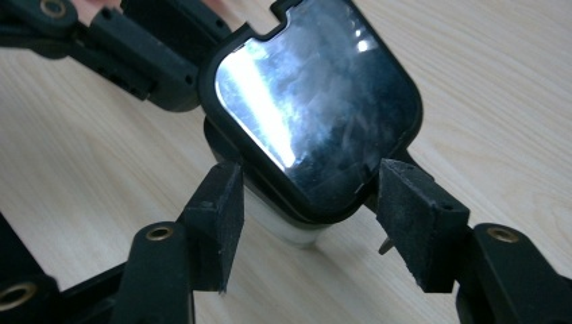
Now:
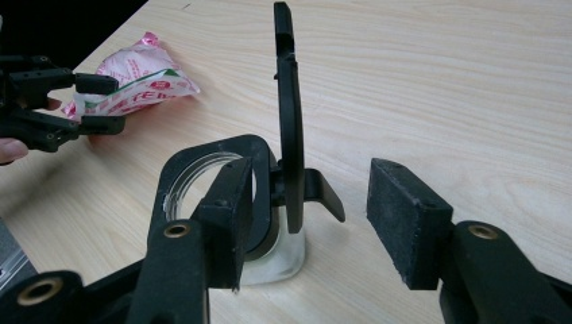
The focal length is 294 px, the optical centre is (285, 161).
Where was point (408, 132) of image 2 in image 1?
[468, 126]
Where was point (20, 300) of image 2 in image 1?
on the gripper
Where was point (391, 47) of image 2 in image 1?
[464, 29]
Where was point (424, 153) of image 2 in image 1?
[481, 152]
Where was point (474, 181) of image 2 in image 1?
[523, 194]
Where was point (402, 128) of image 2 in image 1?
[464, 120]
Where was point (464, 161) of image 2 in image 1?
[517, 172]
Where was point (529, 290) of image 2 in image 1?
on the gripper
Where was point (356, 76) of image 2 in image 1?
[424, 47]
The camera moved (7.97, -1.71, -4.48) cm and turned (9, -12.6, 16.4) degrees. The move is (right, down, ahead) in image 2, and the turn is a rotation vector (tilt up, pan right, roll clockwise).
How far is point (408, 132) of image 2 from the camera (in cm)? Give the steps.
Same point in image 1: (468, 126)
Lens distortion: small
Corrected for the turn = (468, 126) rotated by (-9, 12.6, -16.4) degrees = (552, 102)
Parallax in x = 552 - 408 = 144 px
Pixels from centre = 552 - 285 = 267 px
Depth = (focal length · move right - pixels from centre · move ahead) / parallax = (294 · 7.97 - 267 · (-4.48)) / 144 = (2343.18 - (-1196.16)) / 144 = 3539.34 / 144 = 24.6 cm
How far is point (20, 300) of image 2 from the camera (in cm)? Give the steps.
Same point in image 1: it moves with the camera, so can't triangulate
Depth by eye ≈ 5.1 cm
